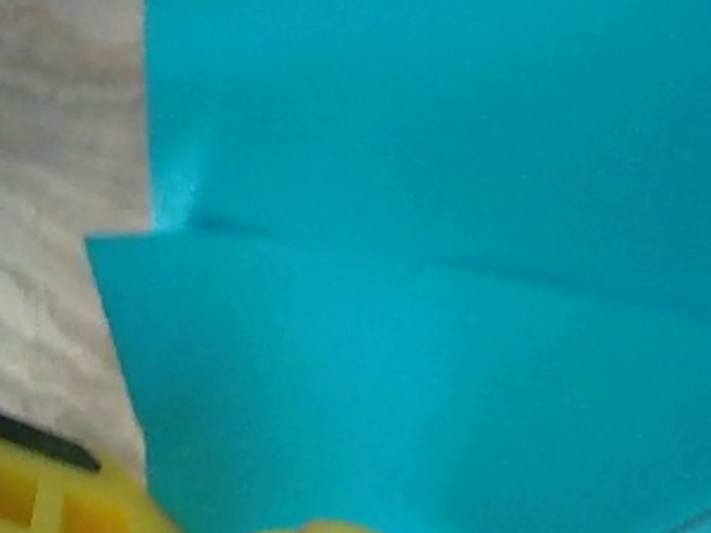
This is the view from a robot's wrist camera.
Input: I'm checking: the surface at (624, 254) further than 5 cm from the camera? (Y/N)
Output: Y
Input: For this image, is the surface at (581, 280) less than 20 cm away from the camera? (Y/N)
Output: Y
Input: If I'm looking through this camera, how far away is the surface at (679, 403)?
Output: 8.8 cm
Input: is the surface at (536, 22) behind the surface at (212, 181) depth-wise
(Y/N)
Output: N
Input: Find the depth of the surface at (340, 209).
Output: 11.3 cm
Input: At what distance from the camera does the surface at (610, 456) appear?
Output: 9.4 cm
Input: Give me the direct distance from the surface at (624, 254) to the surface at (340, 209).
Output: 3.6 cm
Input: Q: distance between the surface at (581, 280) and the surface at (610, 456)?
Output: 1.7 cm
